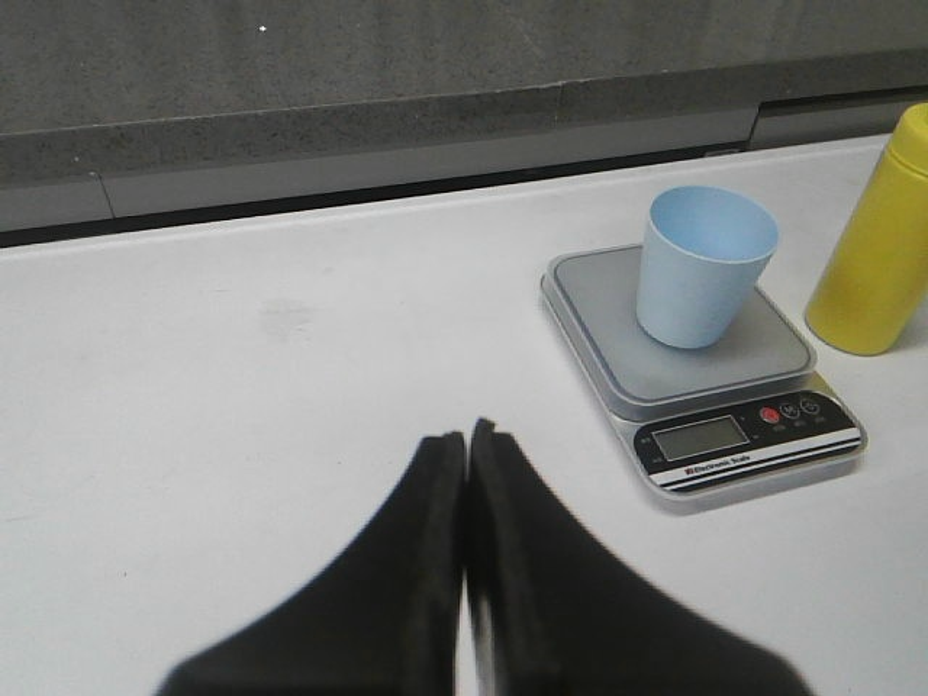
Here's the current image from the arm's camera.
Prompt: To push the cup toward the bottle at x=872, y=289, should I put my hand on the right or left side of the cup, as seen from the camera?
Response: left

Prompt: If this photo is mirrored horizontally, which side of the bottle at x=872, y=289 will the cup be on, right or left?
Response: right

